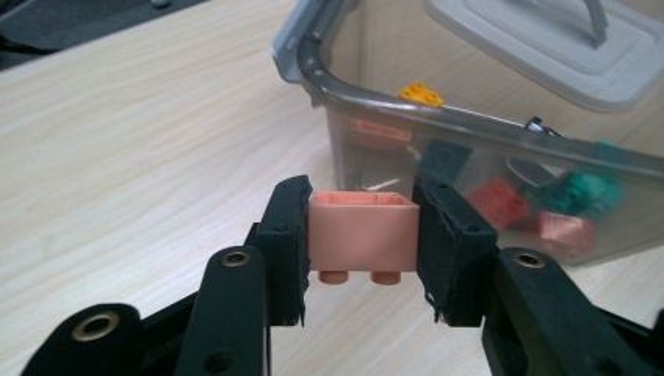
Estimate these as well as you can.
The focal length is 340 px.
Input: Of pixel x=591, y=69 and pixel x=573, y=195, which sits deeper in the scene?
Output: Pixel x=591, y=69
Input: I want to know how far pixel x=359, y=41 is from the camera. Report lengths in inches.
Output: 9.9 inches
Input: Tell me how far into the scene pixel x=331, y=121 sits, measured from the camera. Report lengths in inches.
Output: 7.3 inches
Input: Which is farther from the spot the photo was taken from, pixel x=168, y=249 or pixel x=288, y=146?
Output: Pixel x=288, y=146
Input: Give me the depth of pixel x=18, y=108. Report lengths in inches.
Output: 12.3 inches
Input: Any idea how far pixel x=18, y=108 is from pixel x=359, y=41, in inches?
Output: 12.5 inches
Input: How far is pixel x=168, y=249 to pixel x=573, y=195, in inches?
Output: 9.9 inches
